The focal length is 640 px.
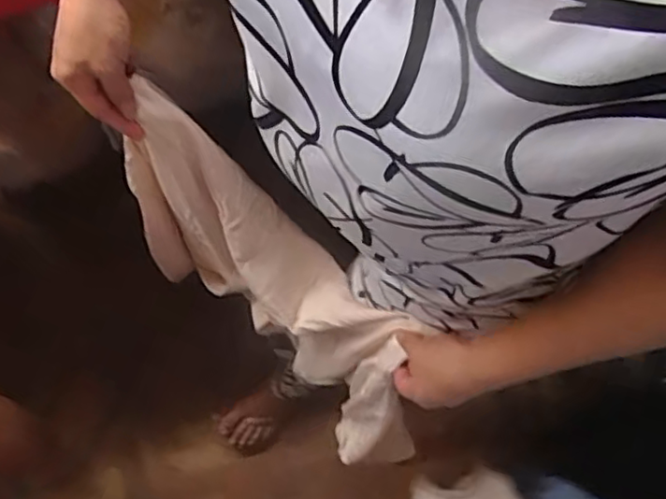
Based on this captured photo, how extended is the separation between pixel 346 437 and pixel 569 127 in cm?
72.0

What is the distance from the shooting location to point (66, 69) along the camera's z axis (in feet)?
1.61

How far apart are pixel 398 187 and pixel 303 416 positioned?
3.214 ft

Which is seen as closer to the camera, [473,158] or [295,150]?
[473,158]

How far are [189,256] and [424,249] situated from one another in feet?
1.76

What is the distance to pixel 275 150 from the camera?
38.1 cm

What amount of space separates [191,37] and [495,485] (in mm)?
657

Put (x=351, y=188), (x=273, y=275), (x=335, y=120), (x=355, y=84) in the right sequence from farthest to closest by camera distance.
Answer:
(x=273, y=275) → (x=351, y=188) → (x=335, y=120) → (x=355, y=84)

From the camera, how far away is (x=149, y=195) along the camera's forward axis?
26.34 inches

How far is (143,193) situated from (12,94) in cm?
25.8

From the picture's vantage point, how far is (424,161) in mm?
245

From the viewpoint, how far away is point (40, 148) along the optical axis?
83.5cm

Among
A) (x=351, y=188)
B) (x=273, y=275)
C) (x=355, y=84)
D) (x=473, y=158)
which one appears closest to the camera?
(x=473, y=158)

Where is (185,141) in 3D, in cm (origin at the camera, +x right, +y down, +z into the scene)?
(-13.5, -9.9, 58.6)

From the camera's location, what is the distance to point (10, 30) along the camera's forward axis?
76.2 centimetres

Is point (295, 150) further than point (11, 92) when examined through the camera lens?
No

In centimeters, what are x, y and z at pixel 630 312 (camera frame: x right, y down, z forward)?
(17.1, 3.6, 36.8)

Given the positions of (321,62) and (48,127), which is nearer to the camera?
(321,62)

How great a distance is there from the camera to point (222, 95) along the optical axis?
78.7 centimetres

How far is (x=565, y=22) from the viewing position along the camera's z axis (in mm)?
188

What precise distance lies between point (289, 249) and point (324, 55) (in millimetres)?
473

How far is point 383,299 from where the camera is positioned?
0.63 meters

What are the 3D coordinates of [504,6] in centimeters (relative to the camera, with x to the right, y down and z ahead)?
(5.3, -7.6, 19.9)
